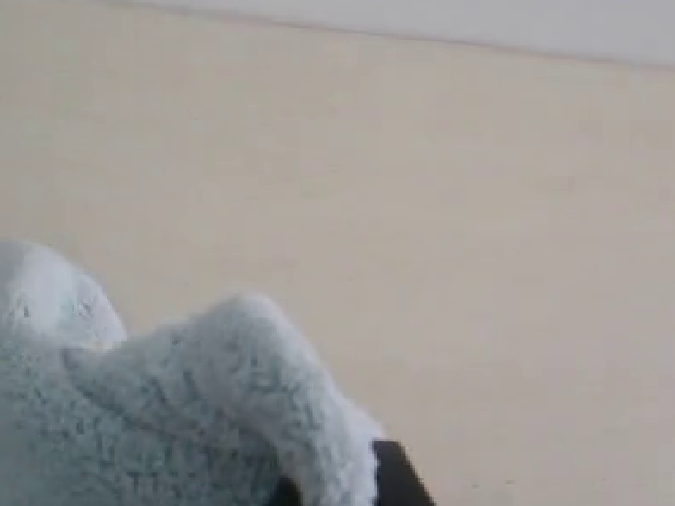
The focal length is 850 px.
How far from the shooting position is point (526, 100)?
1.872 ft

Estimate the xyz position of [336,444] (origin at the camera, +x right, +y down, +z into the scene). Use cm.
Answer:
(0.0, 2.4, 10.4)

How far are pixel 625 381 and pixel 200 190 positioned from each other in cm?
27.2

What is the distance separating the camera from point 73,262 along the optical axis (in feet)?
1.455

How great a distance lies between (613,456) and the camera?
47.8 centimetres

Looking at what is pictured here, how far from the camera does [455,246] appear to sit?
1.668ft

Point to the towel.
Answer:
[12,487]

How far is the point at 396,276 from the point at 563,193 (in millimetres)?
135

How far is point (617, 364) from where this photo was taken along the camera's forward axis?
0.504m

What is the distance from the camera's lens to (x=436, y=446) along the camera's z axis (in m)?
0.453

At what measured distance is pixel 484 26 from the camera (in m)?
0.564

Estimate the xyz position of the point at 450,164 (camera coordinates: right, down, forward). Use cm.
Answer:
(7.1, -5.6, 53.3)

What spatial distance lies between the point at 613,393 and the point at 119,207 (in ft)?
0.988

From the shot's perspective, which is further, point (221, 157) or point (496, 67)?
point (496, 67)

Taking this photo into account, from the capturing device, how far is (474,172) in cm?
53.5

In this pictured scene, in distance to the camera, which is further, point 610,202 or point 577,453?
point 610,202

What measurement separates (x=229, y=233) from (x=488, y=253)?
156 millimetres
